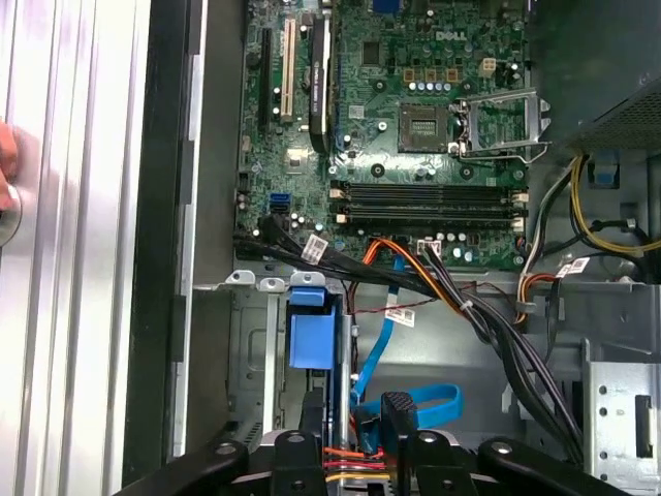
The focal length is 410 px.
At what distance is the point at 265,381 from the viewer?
20.7 centimetres

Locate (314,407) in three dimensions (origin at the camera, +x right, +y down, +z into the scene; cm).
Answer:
(-0.5, 5.4, 14.4)

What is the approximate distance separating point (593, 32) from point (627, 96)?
6.6 centimetres

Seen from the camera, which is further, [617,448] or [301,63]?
[301,63]

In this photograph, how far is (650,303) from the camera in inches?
7.84

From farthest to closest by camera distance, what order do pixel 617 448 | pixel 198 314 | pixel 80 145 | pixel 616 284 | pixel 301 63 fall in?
pixel 80 145
pixel 301 63
pixel 198 314
pixel 616 284
pixel 617 448

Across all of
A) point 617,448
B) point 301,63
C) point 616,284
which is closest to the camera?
point 617,448

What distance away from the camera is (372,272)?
0.924ft

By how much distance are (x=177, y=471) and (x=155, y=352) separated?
0.338 ft

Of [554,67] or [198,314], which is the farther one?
[554,67]

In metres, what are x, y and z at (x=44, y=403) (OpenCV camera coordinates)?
(-0.257, 0.137, 0.368)

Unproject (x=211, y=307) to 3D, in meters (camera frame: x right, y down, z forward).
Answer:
(-0.086, 0.040, 0.303)

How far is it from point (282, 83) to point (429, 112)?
129 millimetres

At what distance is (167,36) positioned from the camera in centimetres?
20.0

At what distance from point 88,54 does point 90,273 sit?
0.212 meters

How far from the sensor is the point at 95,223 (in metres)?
0.378

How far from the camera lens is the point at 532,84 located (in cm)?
34.8

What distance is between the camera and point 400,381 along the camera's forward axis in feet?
1.160

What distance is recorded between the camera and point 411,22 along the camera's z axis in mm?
358

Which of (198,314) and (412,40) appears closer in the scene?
(198,314)

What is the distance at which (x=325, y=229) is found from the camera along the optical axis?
348 millimetres

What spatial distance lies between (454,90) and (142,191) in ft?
0.904

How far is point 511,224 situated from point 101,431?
396 mm
